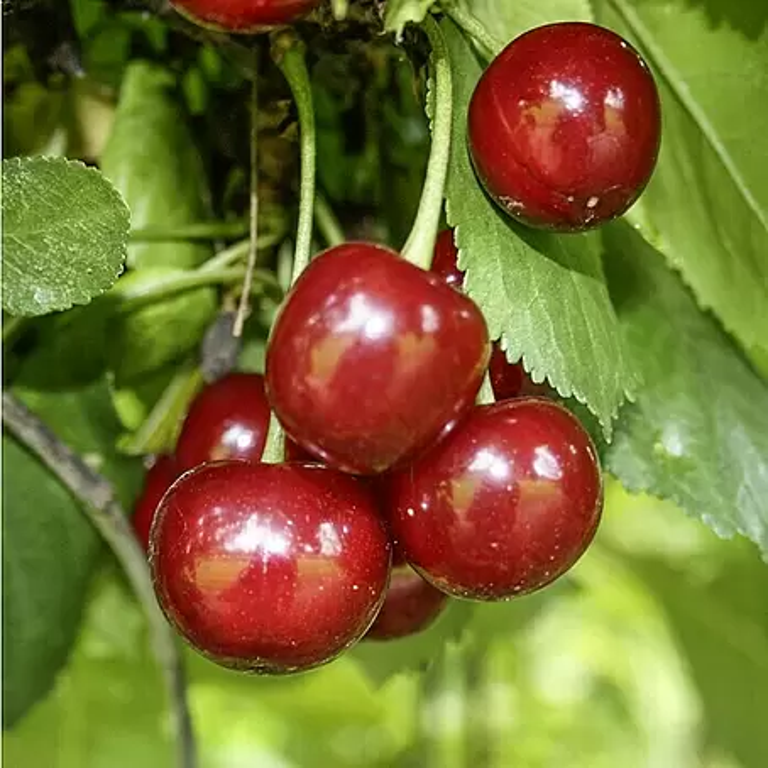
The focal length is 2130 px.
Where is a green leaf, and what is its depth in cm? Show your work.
Position in the image: (535, 279)
Opposite edges: (444, 22), (609, 432)
Apparent span = √((609 − 444)² + (432 − 22)²) = 442 px
True span ≈ 4.0 cm
Distance = focal length × true span ÷ apparent span = 2130 × 4.0 ÷ 442 = 19.3 cm
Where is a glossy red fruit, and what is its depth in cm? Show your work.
Position in the image: (269, 564)
Opposite edges: (151, 548), (388, 577)
Apparent span = √((388 − 151)² + (577 − 548)²) = 239 px
True span ≈ 2.0 cm
Distance = focal length × true span ÷ apparent span = 2130 × 2.0 ÷ 239 = 17.8 cm
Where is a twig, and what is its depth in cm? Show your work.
Position in the image: (252, 207)
Opposite edges: (239, 335), (259, 48)
Apparent span = √((259 − 239)² + (335 − 48)²) = 288 px
True span ≈ 2.9 cm
Distance = focal length × true span ÷ apparent span = 2130 × 2.9 ÷ 288 = 21.4 cm
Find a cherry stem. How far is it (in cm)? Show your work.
Position in the image: (307, 195)
Opposite edges: (283, 459), (293, 32)
Apparent span = √((293 − 283)² + (459 − 32)²) = 427 px
True span ≈ 4.0 cm
Distance = focal length × true span ÷ apparent span = 2130 × 4.0 ÷ 427 = 20.0 cm
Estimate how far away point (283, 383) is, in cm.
17.0
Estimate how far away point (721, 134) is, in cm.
21.7
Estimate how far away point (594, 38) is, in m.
0.18
